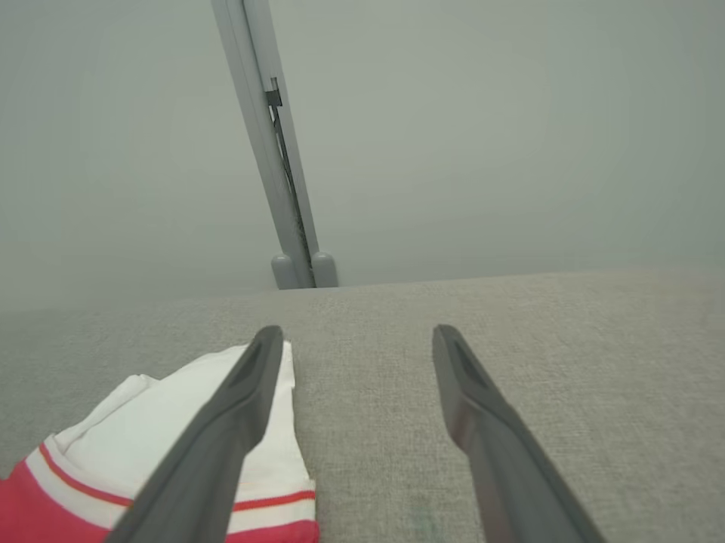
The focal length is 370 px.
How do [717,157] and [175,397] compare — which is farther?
[717,157]

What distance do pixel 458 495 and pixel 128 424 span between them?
16.6 centimetres

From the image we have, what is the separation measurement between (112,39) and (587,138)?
25.30 inches

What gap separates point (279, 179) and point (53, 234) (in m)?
0.44

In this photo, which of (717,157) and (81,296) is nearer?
(717,157)

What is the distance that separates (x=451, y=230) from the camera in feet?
1.98

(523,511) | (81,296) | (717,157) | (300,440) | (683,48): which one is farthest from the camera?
(81,296)

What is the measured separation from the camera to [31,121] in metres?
0.55

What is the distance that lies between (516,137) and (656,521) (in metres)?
0.48

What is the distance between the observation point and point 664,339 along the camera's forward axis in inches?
8.89

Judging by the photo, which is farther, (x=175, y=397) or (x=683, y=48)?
(x=683, y=48)

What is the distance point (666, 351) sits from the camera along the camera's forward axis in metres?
0.22

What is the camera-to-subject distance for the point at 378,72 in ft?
1.63

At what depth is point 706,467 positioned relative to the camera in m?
0.15

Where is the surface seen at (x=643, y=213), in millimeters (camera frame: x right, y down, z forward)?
(417, -87, 566)

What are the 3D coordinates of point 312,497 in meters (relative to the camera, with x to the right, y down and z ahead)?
(-0.021, 0.094, 0.146)

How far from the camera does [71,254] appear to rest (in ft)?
2.20

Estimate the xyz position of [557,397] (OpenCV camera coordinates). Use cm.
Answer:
(10.4, 6.7, 19.5)

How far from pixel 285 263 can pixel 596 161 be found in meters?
0.50

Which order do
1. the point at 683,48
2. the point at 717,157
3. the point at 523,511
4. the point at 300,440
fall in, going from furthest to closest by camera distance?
the point at 717,157, the point at 683,48, the point at 300,440, the point at 523,511

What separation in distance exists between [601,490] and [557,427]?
33mm

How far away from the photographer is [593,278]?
29.8cm

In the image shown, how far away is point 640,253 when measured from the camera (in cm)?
59.9
